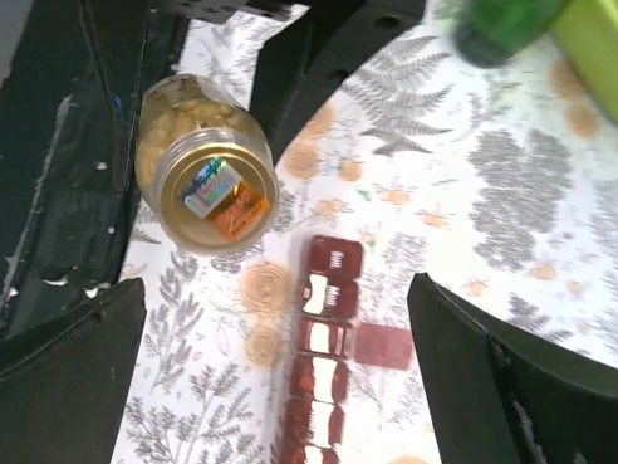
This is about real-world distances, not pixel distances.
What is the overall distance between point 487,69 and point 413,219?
0.156m

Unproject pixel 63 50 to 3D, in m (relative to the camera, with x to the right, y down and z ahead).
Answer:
(-0.201, -0.148, 0.389)

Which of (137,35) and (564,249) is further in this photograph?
(564,249)

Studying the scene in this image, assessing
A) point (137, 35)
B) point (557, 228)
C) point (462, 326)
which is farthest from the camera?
point (557, 228)

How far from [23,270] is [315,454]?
0.803 ft

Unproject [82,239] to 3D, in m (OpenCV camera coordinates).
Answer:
(-0.170, 0.006, 0.361)

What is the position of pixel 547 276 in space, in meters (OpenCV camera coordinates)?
(0.188, 0.035, 0.400)

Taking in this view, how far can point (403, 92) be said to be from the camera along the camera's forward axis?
421 millimetres

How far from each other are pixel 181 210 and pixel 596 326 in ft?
1.208

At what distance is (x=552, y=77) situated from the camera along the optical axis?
0.444 meters

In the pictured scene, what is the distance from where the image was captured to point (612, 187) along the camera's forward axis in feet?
1.398

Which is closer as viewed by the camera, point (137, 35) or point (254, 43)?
point (137, 35)

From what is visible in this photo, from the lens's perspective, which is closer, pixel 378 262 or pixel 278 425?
pixel 278 425

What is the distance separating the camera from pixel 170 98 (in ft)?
0.620

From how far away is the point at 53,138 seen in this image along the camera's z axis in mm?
372

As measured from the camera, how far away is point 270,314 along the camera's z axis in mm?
364

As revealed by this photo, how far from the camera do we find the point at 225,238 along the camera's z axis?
0.159 metres

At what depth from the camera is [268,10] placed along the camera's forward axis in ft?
0.684

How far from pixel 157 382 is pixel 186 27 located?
0.941 ft

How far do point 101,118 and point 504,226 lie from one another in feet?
1.095

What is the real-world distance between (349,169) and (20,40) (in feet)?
0.950

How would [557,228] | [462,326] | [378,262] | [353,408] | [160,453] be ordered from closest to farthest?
[462,326] < [160,453] < [353,408] < [378,262] < [557,228]

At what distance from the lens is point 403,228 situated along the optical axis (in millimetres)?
393
